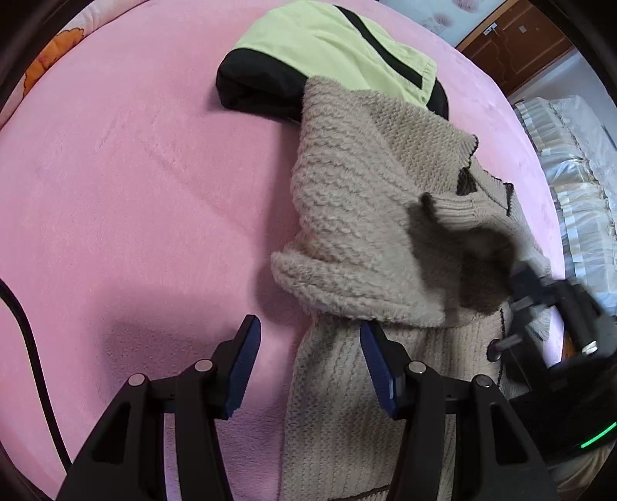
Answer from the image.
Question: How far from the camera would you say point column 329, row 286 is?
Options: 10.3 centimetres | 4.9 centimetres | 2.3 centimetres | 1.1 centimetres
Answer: 10.3 centimetres

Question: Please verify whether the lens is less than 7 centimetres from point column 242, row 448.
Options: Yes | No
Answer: No

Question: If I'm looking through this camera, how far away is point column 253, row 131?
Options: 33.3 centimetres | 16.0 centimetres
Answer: 16.0 centimetres

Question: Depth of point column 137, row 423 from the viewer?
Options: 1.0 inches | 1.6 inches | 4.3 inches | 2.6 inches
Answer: 1.6 inches

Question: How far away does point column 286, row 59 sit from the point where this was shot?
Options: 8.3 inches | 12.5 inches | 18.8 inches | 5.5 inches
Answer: 5.5 inches

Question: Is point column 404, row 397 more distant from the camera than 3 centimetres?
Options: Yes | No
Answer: Yes

